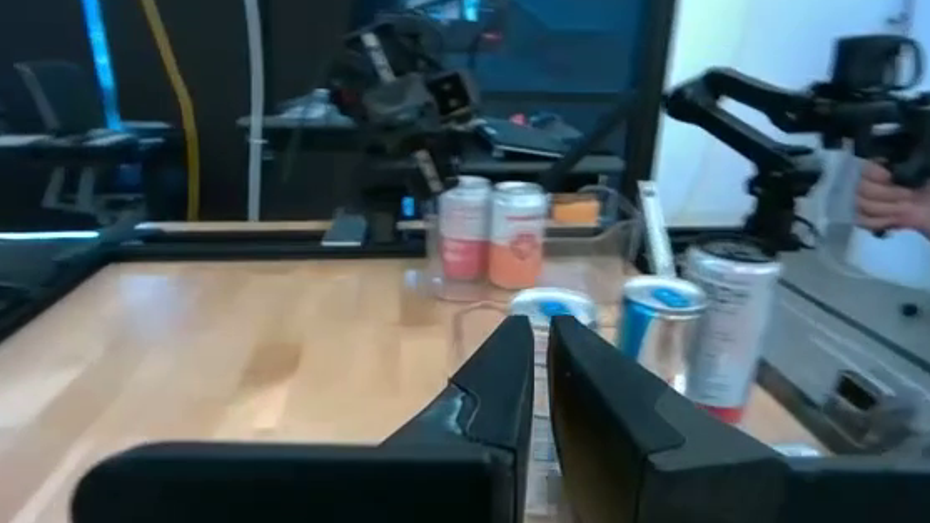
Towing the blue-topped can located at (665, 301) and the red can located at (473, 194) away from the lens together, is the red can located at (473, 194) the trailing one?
No
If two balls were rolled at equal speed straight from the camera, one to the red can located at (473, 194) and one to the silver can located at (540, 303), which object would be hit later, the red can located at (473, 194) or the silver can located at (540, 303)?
The red can
